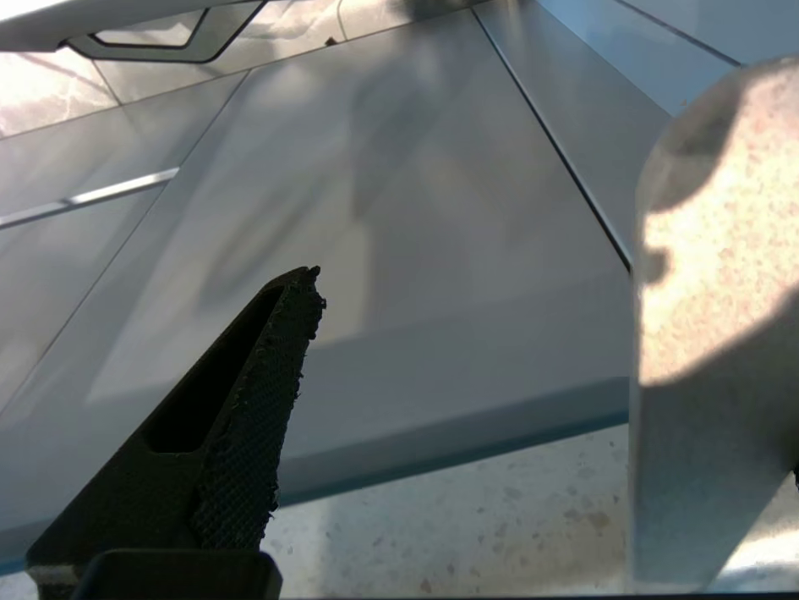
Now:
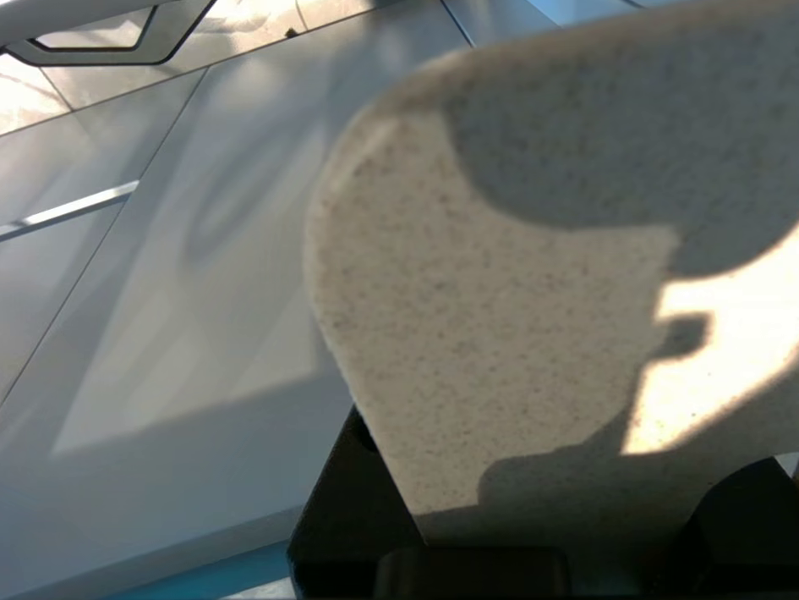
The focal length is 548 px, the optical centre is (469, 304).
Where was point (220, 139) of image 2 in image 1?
[257, 134]
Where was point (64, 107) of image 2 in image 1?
[113, 101]
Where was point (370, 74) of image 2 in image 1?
[403, 82]
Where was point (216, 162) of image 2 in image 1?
[252, 153]
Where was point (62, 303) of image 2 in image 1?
[102, 272]
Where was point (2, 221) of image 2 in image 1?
[50, 199]
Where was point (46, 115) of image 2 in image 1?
[95, 107]
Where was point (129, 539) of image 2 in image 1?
hidden
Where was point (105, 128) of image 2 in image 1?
[149, 121]
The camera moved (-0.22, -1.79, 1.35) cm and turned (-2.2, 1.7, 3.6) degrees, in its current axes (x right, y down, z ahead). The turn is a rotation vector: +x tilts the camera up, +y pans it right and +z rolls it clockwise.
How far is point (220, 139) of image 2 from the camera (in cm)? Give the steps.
Same point in image 1: (257, 134)
Lens distortion: small
Without the rotation = (257, 134) rotated by (2.2, -1.7, -3.6) degrees = (224, 123)
Shift in y = 123 - 139 = -16 px
Pixels from centre = 123 - 304 = -181 px
Depth = (focal length · move down - pixels from centre · move ahead) / shift = (548 · (-1.79) - (-181) · 1.35) / (-16) = (-980.92 - (-244.35)) / (-16) = -736.57 / (-16) = 46.0 cm
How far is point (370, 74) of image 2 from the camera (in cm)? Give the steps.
Same point in image 1: (403, 82)
Lens distortion: small
Without the rotation = (403, 82) rotated by (2.2, -1.7, -3.6) degrees = (370, 61)
Shift in y = 61 - 74 = -13 px
Pixels from centre = 61 - 304 = -243 px
Depth = (focal length · move down - pixels from centre · move ahead) / shift = (548 · (-1.79) - (-243) · 1.35) / (-13) = (-980.92 - (-328.05)) / (-13) = -652.87 / (-13) = 50.2 cm
